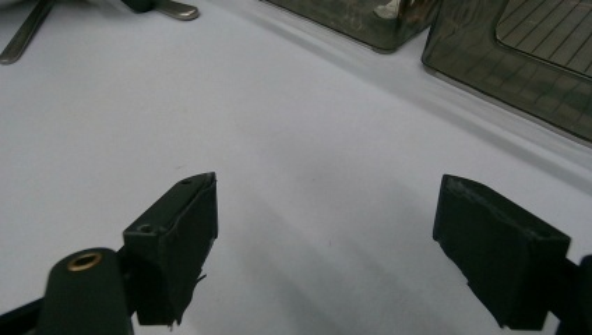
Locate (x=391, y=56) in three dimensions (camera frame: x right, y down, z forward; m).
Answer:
(0.066, -0.076, 0.208)

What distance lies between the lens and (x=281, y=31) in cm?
23.8

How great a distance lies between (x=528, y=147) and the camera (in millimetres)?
156

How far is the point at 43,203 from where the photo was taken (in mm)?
156

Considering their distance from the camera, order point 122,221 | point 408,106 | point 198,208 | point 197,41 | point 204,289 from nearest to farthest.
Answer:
point 198,208 → point 204,289 → point 122,221 → point 408,106 → point 197,41

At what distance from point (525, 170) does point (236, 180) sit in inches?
5.60

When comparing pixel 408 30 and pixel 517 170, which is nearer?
pixel 517 170

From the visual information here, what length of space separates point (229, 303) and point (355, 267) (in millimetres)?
52

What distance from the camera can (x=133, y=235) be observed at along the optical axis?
6.1 centimetres

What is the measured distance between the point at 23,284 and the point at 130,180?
6.1 centimetres

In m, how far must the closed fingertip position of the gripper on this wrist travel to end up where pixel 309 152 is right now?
0.052

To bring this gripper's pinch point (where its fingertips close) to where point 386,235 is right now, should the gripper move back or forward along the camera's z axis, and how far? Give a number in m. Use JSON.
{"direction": "forward", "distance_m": 0.020}

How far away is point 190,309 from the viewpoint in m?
0.119

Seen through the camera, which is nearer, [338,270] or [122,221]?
[338,270]

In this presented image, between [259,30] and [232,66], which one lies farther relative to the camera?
[259,30]

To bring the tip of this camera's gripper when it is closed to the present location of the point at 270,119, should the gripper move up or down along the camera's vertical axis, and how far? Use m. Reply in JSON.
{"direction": "up", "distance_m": 0.035}

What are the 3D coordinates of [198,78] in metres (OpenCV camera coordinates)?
(-0.067, -0.061, 0.209)

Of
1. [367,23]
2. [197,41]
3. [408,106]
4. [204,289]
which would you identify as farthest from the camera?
[197,41]

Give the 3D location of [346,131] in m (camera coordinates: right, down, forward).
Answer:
(0.029, -0.020, 0.170)

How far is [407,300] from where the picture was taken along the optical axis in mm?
116

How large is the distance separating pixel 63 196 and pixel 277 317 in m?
0.129

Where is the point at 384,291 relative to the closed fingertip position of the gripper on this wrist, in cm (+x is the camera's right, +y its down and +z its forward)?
(2.6, 4.2, 0.6)

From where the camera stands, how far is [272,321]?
11.5 cm

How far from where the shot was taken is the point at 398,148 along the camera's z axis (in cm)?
16.0

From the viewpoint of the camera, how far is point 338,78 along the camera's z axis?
19.8 centimetres

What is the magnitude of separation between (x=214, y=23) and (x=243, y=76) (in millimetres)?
81

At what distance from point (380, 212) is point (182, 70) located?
16.9 centimetres
